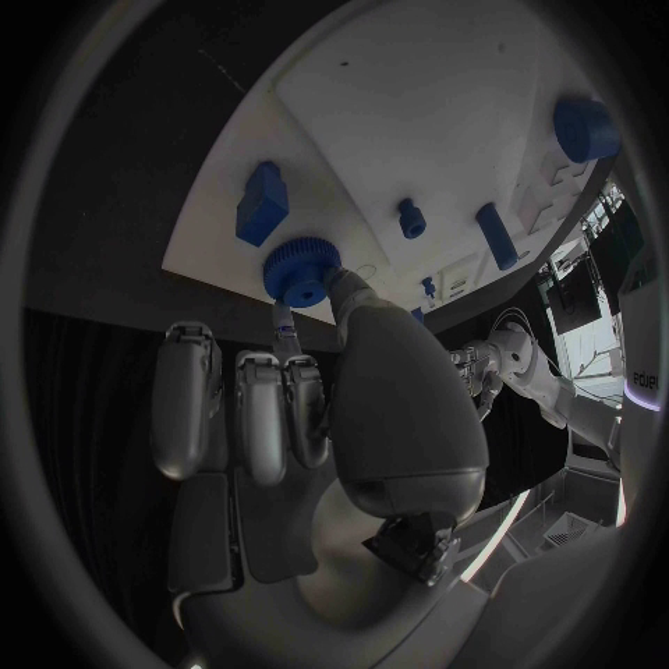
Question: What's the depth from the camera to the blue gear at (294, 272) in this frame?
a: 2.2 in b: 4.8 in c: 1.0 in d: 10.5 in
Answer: b: 4.8 in

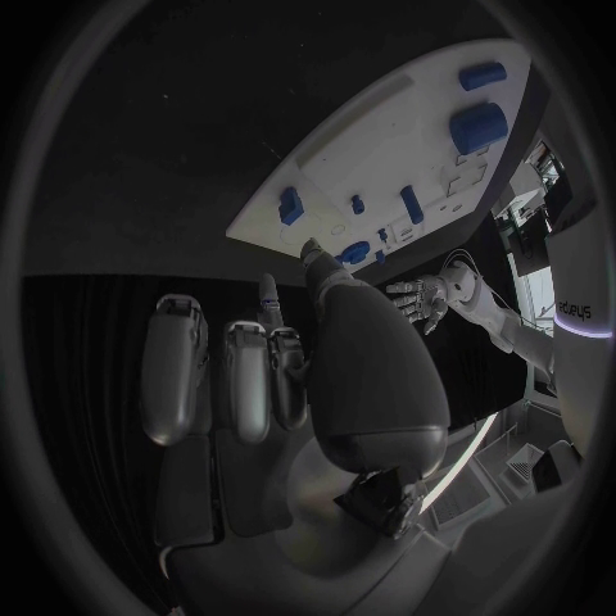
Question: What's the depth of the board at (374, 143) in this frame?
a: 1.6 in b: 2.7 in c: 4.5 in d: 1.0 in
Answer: c: 4.5 in

